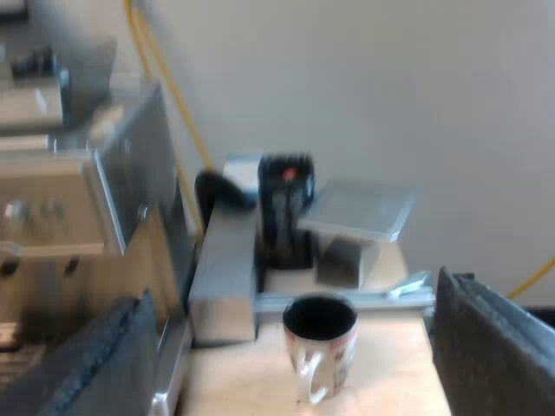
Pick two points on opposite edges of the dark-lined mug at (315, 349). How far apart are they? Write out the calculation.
Actual size: about 7.1 cm
Opposite edges: (287, 349), (354, 349)
Size in pixels = 354 - 287 = 67 px
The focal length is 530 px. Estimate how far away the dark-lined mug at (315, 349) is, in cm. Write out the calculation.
Distance = focal length * actual size / size in pixels = 530 * 7.1 / 67 = 56.2 cm
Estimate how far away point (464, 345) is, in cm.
9.7
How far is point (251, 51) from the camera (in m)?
1.041
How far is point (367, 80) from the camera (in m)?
1.074
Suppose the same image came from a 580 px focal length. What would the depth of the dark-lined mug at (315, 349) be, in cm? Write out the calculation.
Distance = focal length * actual size / size in pixels = 580 * 7.1 / 67 = 61.5 cm
